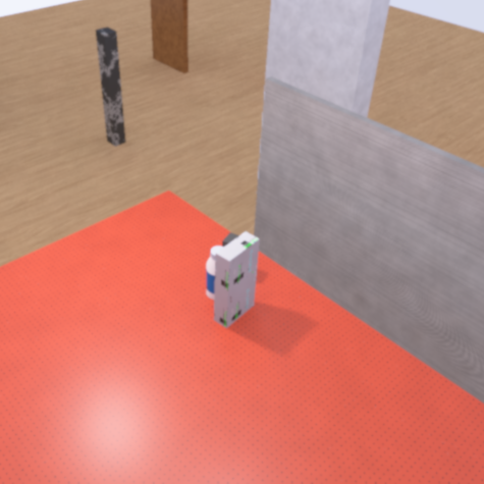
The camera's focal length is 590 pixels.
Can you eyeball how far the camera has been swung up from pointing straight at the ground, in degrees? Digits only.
52

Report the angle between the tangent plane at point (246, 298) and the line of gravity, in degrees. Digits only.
0

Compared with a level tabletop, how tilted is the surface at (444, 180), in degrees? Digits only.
90

